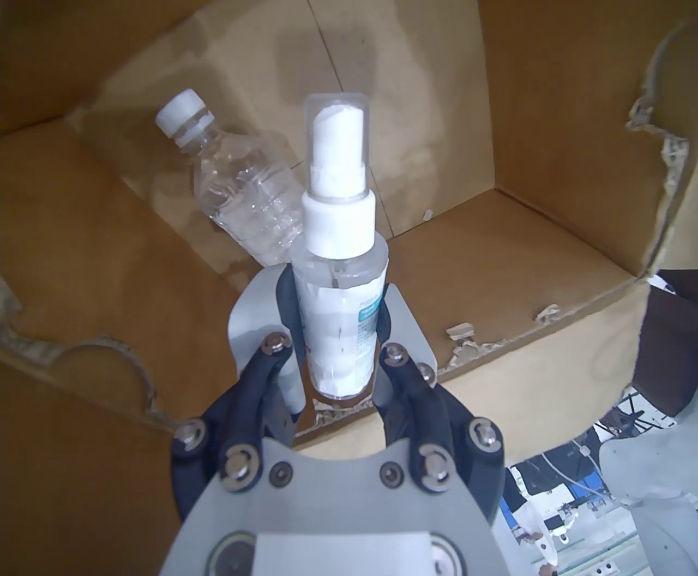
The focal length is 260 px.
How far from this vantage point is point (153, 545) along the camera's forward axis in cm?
10.7

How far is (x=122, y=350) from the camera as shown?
0.435ft

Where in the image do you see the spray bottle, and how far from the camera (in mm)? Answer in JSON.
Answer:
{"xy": [340, 234], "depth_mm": 88}

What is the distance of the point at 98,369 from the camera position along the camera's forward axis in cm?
11.9

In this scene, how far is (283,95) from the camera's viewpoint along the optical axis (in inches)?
7.01

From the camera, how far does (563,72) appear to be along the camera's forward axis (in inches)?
5.96

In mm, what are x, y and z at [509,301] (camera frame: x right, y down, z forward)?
(121, 8, 184)

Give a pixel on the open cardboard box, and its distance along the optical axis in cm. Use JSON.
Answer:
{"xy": [544, 119], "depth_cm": 18.0}

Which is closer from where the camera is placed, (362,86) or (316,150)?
(316,150)

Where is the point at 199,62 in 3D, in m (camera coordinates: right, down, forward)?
(-0.090, -0.145, 0.156)

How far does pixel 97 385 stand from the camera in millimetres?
116

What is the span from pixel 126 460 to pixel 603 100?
0.320 meters

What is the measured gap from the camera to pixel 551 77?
16.1cm

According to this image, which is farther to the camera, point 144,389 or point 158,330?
point 158,330

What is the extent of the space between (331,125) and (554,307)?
185mm

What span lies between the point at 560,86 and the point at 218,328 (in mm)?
303

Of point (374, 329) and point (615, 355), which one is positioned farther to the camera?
point (615, 355)

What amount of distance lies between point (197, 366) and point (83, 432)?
0.239ft

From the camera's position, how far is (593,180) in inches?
6.40
